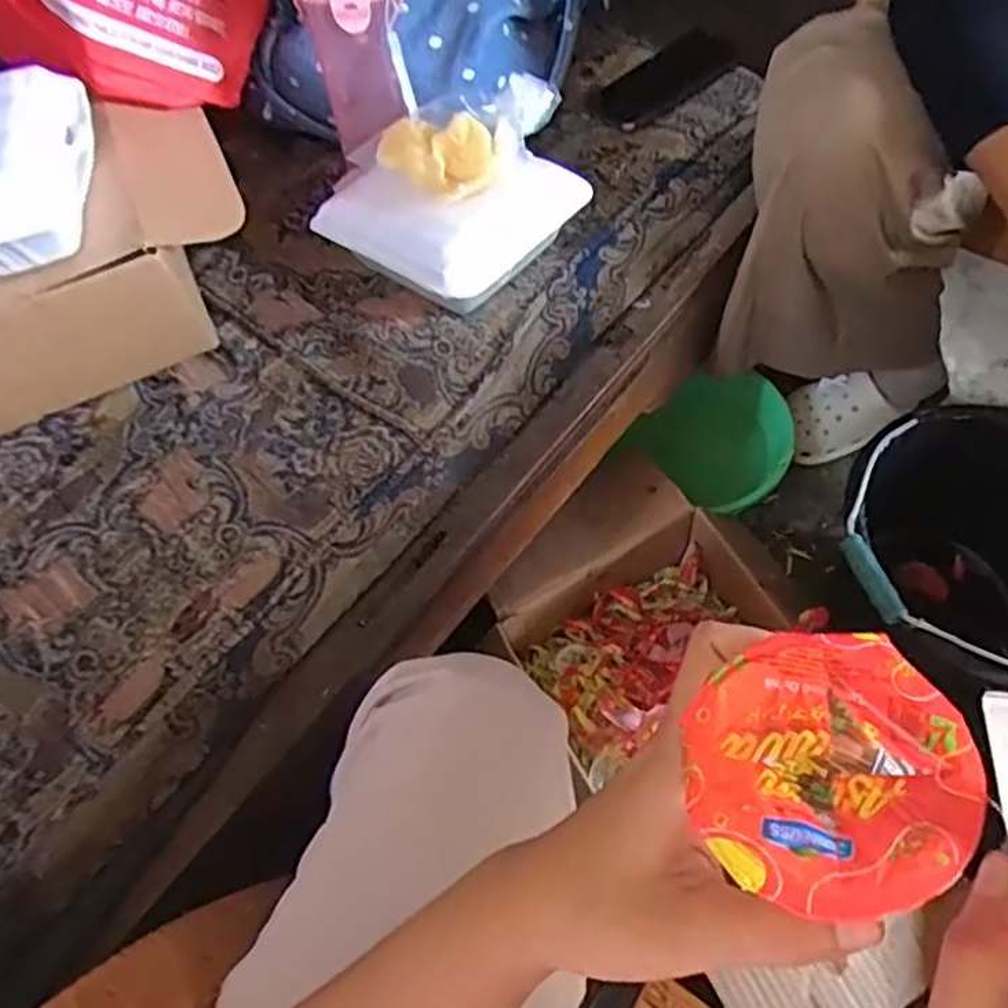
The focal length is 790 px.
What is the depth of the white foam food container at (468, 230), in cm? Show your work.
Endpoints: (320, 207), (586, 205)
Actual span ≈ 22.6 cm
Apparent span = √((586 − 320)² + (207 − 205)²) = 266 px
Distance = focal length × actual span / apparent span = 790 × 22.6 / 266 = 67.1 cm
